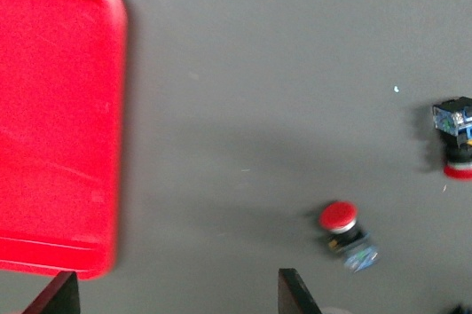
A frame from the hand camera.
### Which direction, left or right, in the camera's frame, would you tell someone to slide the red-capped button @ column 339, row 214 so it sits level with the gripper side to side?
left

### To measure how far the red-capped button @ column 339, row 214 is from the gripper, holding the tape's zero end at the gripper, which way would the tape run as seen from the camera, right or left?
right

